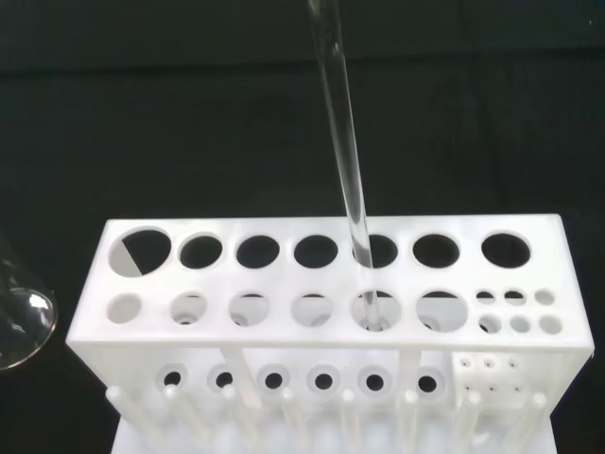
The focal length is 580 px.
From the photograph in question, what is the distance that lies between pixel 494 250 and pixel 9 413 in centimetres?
30.7

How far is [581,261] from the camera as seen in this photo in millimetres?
362

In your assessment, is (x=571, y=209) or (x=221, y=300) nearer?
(x=221, y=300)

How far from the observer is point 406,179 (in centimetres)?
41.5

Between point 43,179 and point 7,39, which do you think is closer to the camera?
point 43,179

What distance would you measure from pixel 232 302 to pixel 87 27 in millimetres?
413

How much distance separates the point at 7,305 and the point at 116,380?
0.09 m

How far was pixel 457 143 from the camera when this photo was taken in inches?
17.01

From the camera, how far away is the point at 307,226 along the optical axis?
0.29 metres

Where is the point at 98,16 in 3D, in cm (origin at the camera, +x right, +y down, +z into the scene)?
(-20.3, -20.8, 57.3)

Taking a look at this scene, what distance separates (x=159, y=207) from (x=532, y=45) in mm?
337

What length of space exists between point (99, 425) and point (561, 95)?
15.81 inches

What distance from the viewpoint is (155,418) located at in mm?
308

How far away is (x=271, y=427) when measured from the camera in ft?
1.01

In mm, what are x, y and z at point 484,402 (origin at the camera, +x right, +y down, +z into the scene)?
(92, 90, 298)

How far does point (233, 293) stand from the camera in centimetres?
26.6

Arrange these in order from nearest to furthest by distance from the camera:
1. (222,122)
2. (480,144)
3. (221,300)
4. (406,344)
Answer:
(406,344)
(221,300)
(480,144)
(222,122)

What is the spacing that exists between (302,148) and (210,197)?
8.0 centimetres

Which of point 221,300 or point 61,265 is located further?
point 61,265

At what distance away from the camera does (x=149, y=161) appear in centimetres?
44.6

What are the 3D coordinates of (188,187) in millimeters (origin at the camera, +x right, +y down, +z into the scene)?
(-86, -30, 427)

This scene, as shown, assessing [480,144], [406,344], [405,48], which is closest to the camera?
[406,344]

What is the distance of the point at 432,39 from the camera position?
1.669 feet
